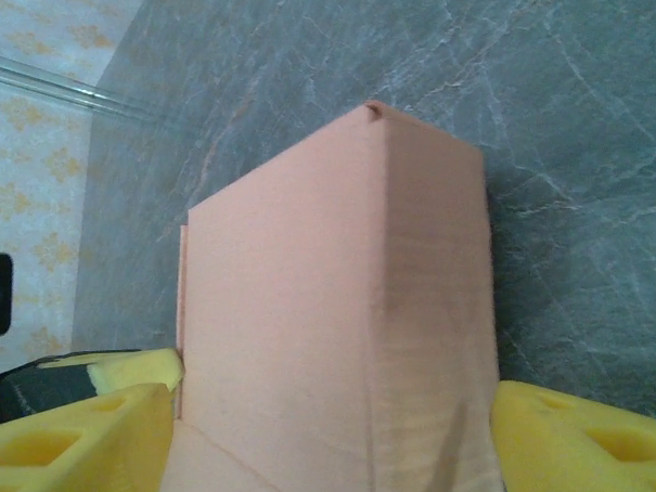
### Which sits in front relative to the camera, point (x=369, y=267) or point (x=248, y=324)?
point (x=369, y=267)

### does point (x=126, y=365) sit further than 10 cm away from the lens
yes

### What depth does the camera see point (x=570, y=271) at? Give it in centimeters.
11.3

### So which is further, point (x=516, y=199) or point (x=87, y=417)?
point (x=516, y=199)

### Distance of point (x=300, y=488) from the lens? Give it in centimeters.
11.0

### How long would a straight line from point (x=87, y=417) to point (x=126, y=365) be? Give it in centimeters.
12.4

